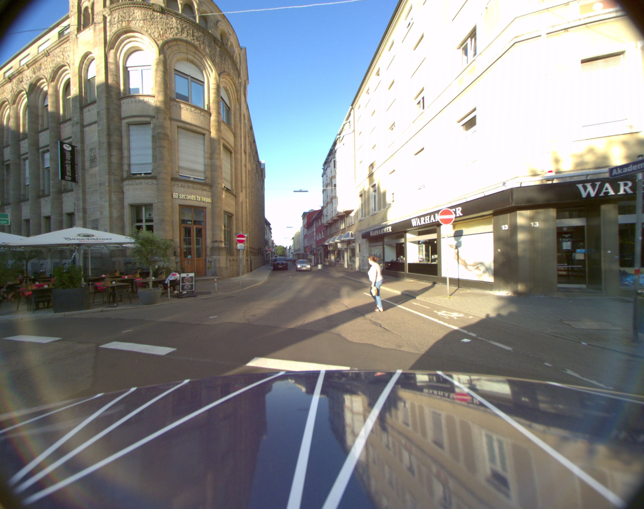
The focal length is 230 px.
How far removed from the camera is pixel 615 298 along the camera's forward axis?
6.80 m

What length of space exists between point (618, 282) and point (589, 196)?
2868mm

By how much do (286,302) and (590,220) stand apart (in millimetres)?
10541

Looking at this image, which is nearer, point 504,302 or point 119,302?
point 504,302

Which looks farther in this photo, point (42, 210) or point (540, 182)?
point (42, 210)

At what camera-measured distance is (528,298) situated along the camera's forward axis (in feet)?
24.8

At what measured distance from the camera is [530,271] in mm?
7511

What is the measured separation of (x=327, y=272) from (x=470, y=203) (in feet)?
56.0

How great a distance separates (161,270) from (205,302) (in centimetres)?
411

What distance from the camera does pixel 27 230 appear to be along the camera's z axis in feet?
67.0

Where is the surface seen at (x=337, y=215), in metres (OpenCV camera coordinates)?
(1.90, -5.67, 30.71)

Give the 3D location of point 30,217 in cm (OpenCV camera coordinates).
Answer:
(-2589, -347, 1997)

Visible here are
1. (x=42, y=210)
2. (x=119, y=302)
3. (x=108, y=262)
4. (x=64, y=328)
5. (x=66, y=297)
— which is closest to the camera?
(x=64, y=328)

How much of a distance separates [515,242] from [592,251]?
222 centimetres

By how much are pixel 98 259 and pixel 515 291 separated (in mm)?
23587

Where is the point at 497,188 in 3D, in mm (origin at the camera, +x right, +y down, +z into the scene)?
(6396, -2508, 8311)

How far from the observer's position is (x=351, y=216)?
2583 cm

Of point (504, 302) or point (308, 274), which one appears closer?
point (504, 302)

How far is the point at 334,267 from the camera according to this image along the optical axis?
31133 mm

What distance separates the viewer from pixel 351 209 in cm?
2459

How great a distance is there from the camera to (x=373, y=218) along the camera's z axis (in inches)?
768

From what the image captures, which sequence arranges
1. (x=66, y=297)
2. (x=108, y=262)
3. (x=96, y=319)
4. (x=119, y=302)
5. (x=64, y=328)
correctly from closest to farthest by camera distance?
(x=64, y=328), (x=96, y=319), (x=66, y=297), (x=119, y=302), (x=108, y=262)

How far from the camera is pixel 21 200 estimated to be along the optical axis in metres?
20.3
